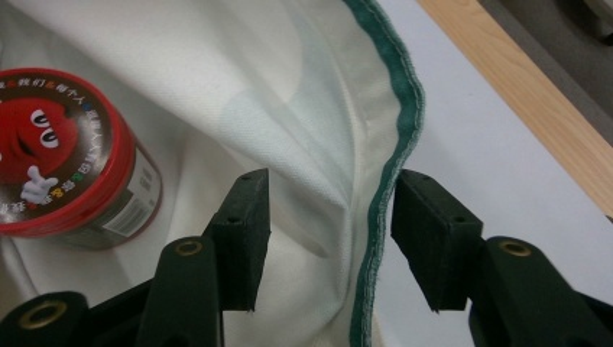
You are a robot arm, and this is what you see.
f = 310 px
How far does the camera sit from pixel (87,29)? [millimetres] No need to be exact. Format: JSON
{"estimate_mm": 156}
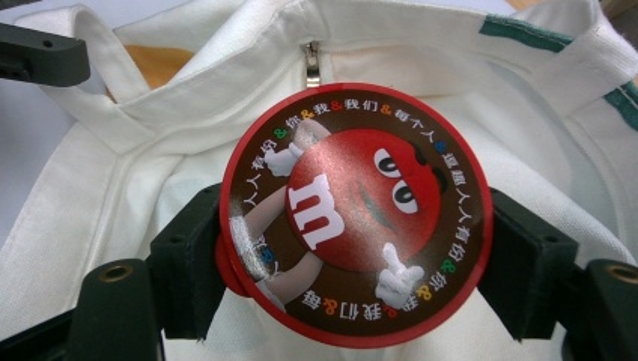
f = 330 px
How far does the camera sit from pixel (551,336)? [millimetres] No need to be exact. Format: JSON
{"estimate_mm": 71}
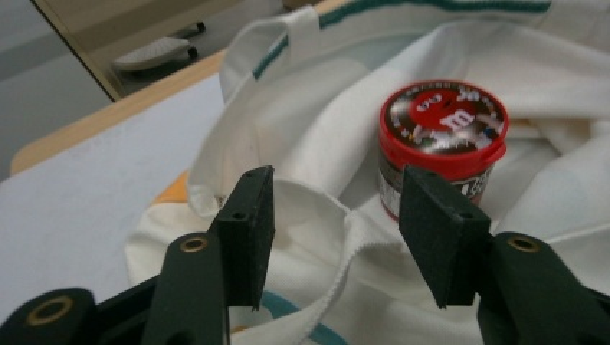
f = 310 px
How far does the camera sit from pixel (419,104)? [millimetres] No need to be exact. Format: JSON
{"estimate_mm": 169}
